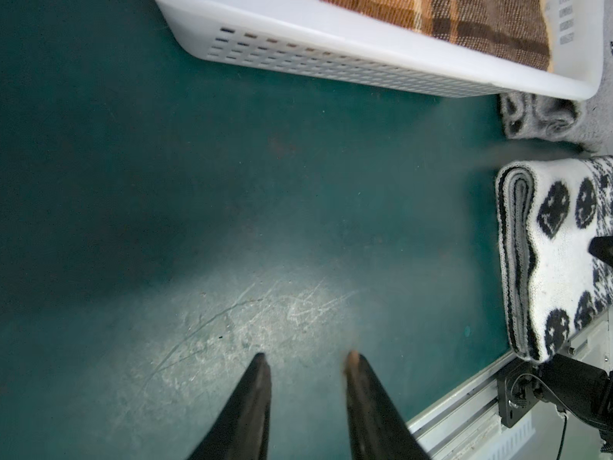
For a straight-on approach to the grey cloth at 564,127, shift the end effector 290 millimetres to the right and 49 millimetres up.
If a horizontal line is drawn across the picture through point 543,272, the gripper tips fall below it.
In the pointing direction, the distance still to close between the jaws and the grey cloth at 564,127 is 249 millimetres.
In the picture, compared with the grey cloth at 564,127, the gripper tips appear lower.
